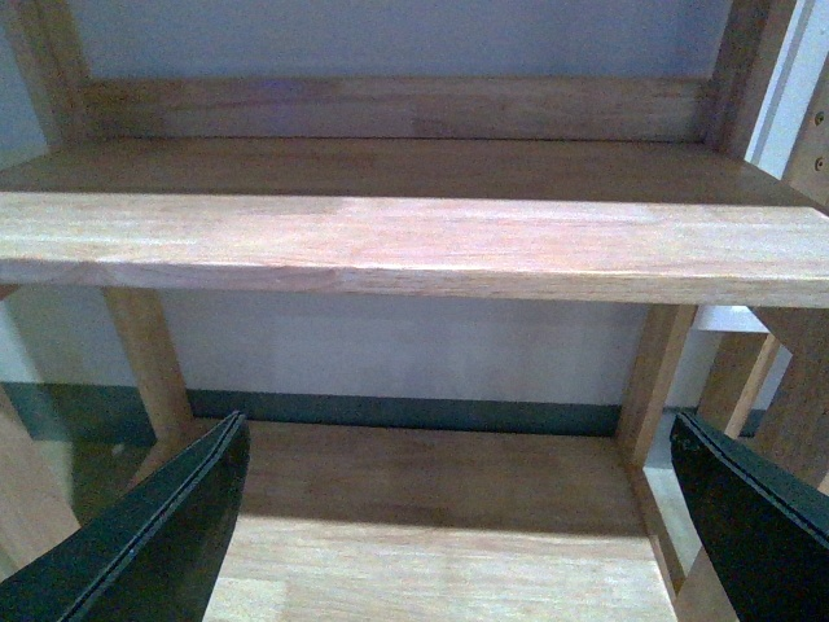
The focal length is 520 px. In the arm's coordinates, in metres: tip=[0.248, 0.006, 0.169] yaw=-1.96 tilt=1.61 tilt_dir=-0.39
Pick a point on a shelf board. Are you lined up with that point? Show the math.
Shelf board: at (390, 239)
Where the gripper would land if lowered vertically: (453, 609)
Offset right in the picture ≈ -0.025 m
Offset up in the picture ≈ 0.220 m
Picture right, in the arm's axes = (cos(yaw), sin(yaw)) = (cos(-1.96), sin(-1.96)) = (-0.379, -0.925)
Picture up, in the arm's axes = (-sin(yaw), cos(yaw)) = (0.925, -0.379)
Move = offset right · picture right + offset up · picture up = -0.025 · (-0.379, -0.925) + 0.220 · (0.925, -0.379) = (0.213, -0.060) m
New position = tip + move = (0.248, 0.006) + (0.213, -0.060) = (0.461, -0.054) m
Distance to move = √(0.213² + (-0.060)²) = 0.221 m
Lined up (within 0.02 m)? 0.221 ≥ 0.02, so no
